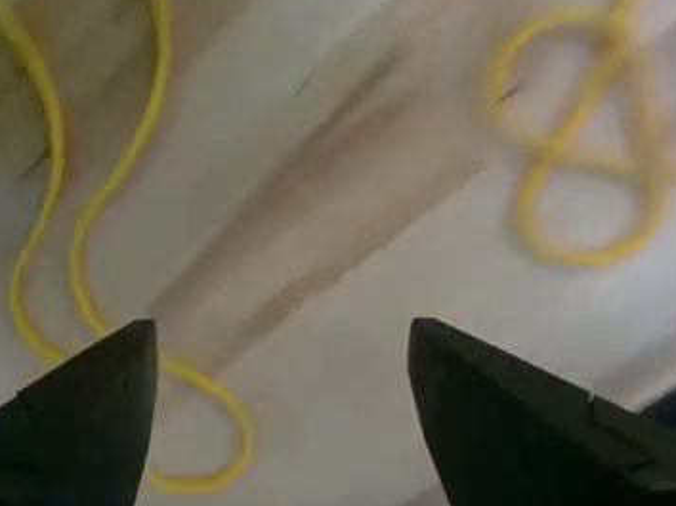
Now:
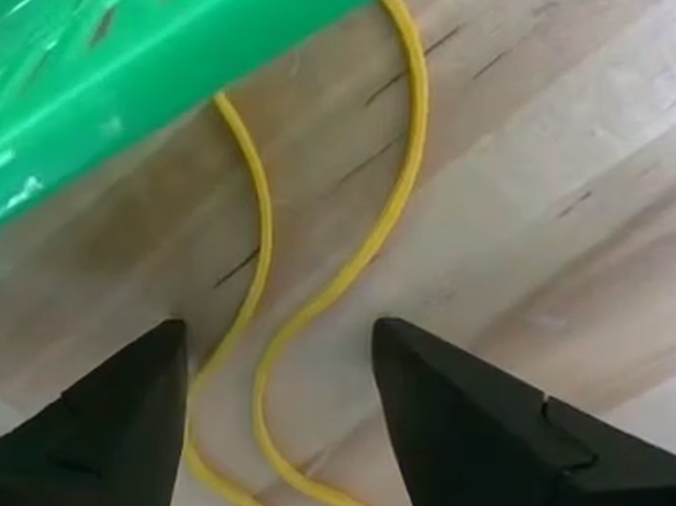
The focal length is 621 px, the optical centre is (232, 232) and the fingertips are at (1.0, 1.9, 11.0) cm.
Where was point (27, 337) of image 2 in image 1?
out of view
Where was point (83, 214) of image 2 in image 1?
out of view
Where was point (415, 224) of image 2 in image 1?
[176, 115]
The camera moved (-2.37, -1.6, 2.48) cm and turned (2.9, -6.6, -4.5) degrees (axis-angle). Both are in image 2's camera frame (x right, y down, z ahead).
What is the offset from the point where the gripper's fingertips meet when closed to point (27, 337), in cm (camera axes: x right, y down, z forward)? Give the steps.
Same point in image 1: out of view, so can't triangulate
Estimated depth ≈ 11.0 cm
Right of the camera = (x - centre x) × depth / focal length = (27 - 232) × 11.0 / 621 = -3.6 cm
Down from the camera = (y - centre y) × depth / focal length = (337 - 232) × 11.0 / 621 = 1.9 cm
From the fingertips = (right, down, depth) - fingertips = (-3.6, 1.9, 11.0) - (1.0, 1.9, 11.0) = (-4.6, 0.0, 0.0) cm
Is that point where the fingertips would close? maybe
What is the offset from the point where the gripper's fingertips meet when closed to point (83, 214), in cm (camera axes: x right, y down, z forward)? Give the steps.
Same point in image 1: out of view, so can't triangulate
Estimated depth ≈ 9.9 cm
Right of the camera = (x - centre x) × depth / focal length = (83 - 232) × 9.9 / 621 = -2.4 cm
Down from the camera = (y - centre y) × depth / focal length = (214 - 232) × 9.9 / 621 = -0.3 cm
From the fingertips = (right, down, depth) - fingertips = (-2.4, -0.3, 9.9) - (1.0, 1.9, 11.0) = (-3.4, -2.2, -1.1) cm
Is that point where the fingertips would close? no
